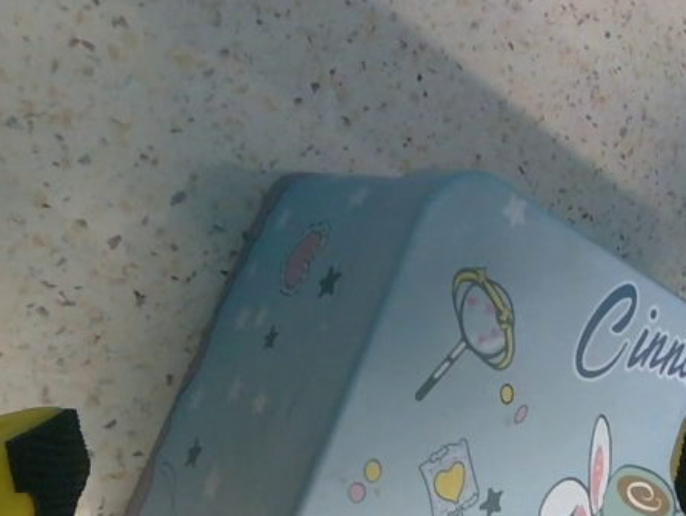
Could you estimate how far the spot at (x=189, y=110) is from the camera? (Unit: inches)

About 6.0 inches from the camera.

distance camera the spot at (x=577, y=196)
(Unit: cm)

That's 22.7 centimetres.

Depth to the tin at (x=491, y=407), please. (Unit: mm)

114 millimetres or so.

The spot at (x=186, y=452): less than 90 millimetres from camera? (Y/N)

N

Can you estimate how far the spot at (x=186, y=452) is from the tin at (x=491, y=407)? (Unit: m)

Approximately 0.072 metres.

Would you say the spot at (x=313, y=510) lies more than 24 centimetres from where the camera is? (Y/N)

N

